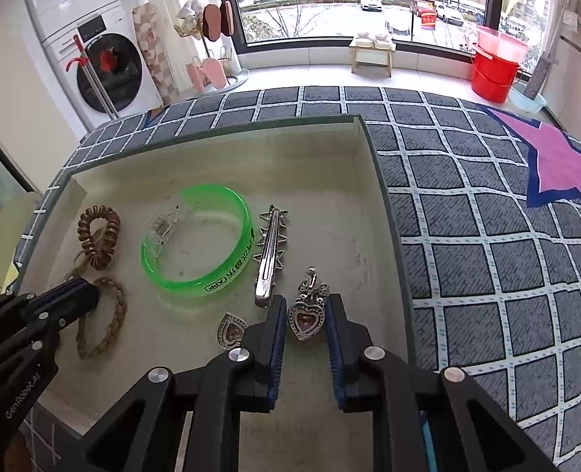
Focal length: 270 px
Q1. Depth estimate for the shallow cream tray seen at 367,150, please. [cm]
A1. 14.9 centimeters

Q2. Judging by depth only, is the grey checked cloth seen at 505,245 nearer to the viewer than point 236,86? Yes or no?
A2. yes

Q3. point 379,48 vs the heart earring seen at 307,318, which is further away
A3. point 379,48

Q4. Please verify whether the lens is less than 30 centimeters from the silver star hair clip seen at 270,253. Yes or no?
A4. yes

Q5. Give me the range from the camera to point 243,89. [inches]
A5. 58.0 inches

